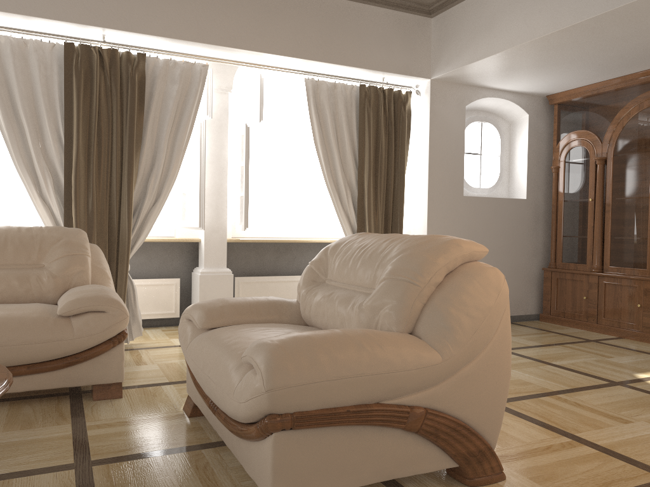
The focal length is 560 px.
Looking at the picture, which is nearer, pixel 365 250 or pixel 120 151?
pixel 365 250

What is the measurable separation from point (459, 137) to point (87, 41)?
3278 millimetres

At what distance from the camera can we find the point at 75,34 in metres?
4.12

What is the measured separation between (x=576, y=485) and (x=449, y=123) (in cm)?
381

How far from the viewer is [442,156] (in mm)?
5256

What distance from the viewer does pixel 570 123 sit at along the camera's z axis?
18.1ft

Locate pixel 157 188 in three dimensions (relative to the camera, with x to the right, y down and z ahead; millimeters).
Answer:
(-1295, -424, 4342)

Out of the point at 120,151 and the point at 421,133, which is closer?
the point at 120,151

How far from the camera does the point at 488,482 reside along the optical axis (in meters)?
2.03

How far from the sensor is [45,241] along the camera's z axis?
3.37 metres

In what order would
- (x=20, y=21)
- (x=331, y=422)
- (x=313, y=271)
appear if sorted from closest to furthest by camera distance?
1. (x=331, y=422)
2. (x=313, y=271)
3. (x=20, y=21)

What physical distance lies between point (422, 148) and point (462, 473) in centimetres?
372

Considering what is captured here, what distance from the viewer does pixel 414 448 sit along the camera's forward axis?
191 centimetres

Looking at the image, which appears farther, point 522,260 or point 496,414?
point 522,260

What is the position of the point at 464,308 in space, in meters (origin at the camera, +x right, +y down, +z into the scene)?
(0.50, 0.23, 2.03)

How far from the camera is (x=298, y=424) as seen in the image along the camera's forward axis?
1.71 metres

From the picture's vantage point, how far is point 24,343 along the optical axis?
273cm

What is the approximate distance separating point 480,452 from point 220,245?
334cm

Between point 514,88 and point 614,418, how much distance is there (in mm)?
3592

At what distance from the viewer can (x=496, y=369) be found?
207 centimetres

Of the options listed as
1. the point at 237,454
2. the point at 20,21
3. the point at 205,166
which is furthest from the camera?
the point at 205,166

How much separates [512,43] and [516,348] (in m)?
2.34

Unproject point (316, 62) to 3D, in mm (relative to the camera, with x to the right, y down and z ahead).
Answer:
(-72, -1516, 4710)
